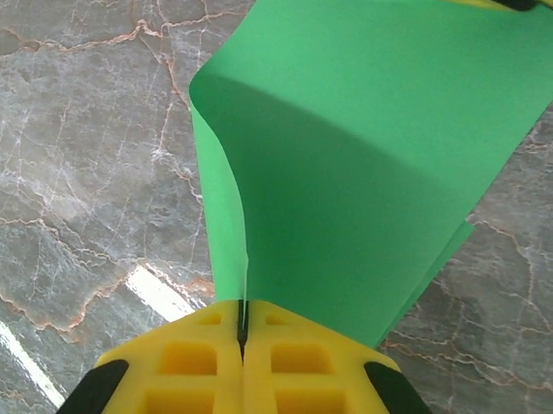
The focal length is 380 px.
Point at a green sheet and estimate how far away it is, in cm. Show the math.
Position in the image: (362, 108)
Edge pixels: (190, 94), (487, 186)
Apparent size = sqrt((487 - 190)^2 + (186 - 94)^2) = 311 px
Real size ≈ 10.0 cm
Depth = focal length * real size / apparent size = 380 * 10.0 / 311 = 12.2 cm
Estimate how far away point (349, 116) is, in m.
0.118
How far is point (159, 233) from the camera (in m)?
0.138
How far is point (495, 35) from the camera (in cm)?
10.7
